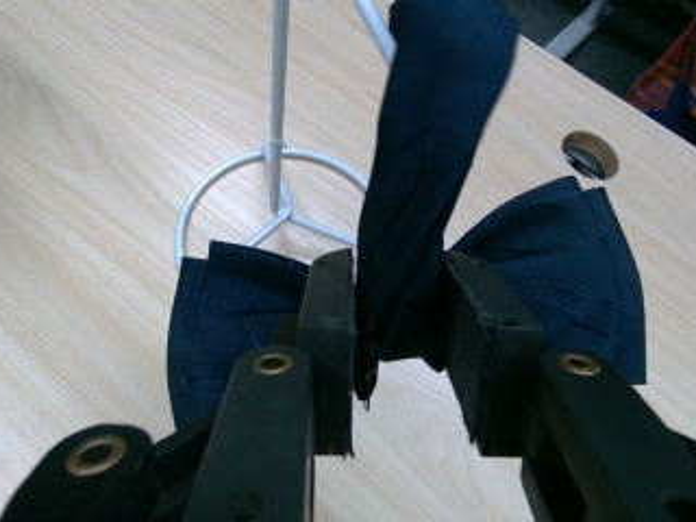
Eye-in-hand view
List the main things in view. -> Gripper, dark blue cloth, white wire stand, table
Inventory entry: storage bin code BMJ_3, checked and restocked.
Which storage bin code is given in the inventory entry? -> BMJ_3
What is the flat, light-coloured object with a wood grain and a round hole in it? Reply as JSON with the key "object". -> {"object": "table"}
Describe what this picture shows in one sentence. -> A black gripper holds a bunched dark blue cloth above a light wood-grain table, with a white wire stand behind it.
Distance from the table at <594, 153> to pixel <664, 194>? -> 6.3 centimetres
